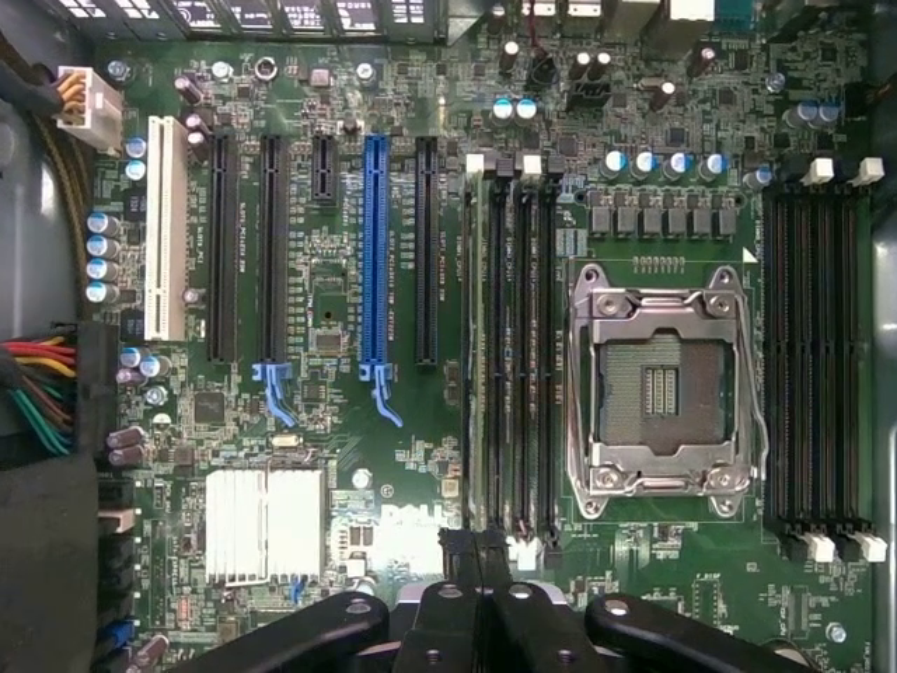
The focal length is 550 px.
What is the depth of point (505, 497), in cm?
22.6
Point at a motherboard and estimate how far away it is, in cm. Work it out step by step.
Location: (524, 279)
Endpoints: (119, 330), (867, 338)
Size in pixels = √((867 - 119)² + (338 - 330)²) = 748 px
Physical size ≈ 31.3 cm
Depth = focal length × physical size / size in pixels = 550 × 31.3 / 748 = 23.0 cm
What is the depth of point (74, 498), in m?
0.19
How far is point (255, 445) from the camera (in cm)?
22.6
